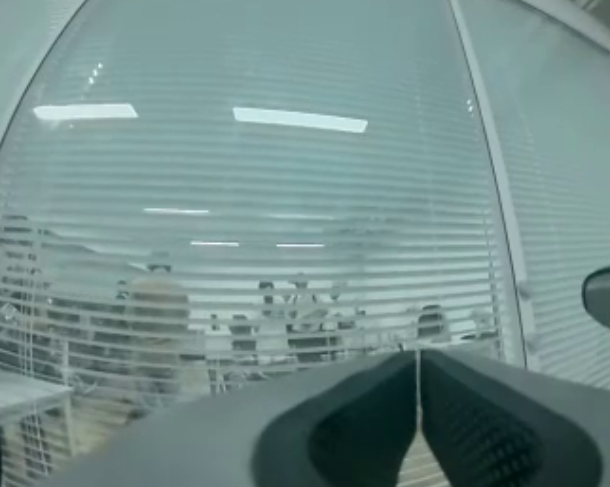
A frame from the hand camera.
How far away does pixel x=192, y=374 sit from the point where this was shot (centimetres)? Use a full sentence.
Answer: The depth of pixel x=192, y=374 is 42.5 cm.
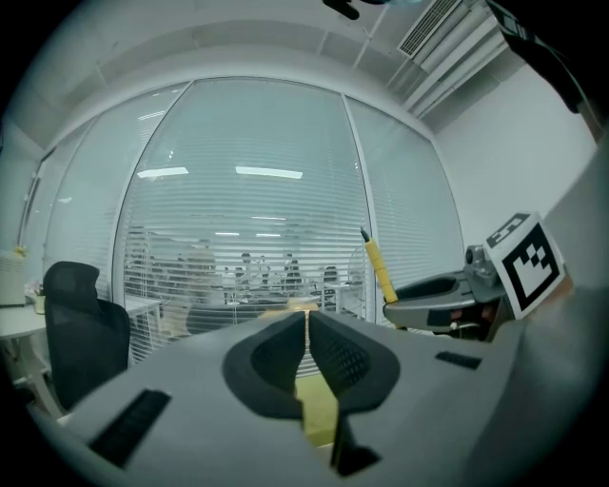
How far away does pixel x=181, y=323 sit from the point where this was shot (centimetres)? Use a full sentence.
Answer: The depth of pixel x=181, y=323 is 35.1 cm.
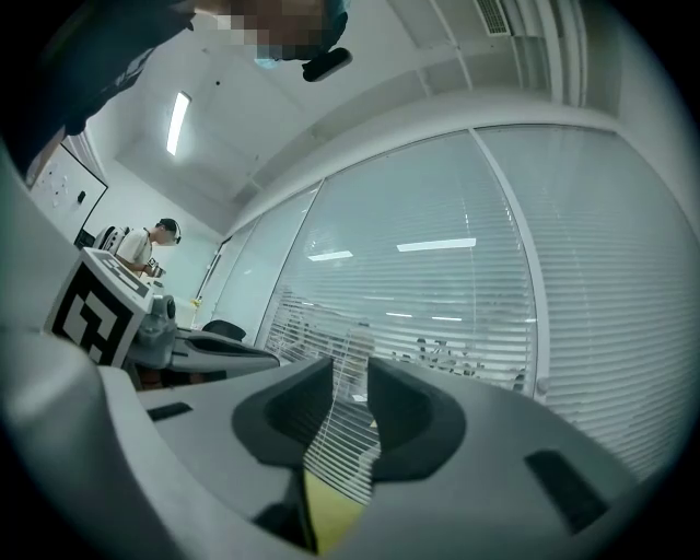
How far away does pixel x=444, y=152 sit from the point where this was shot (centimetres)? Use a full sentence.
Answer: The depth of pixel x=444, y=152 is 63.1 cm.
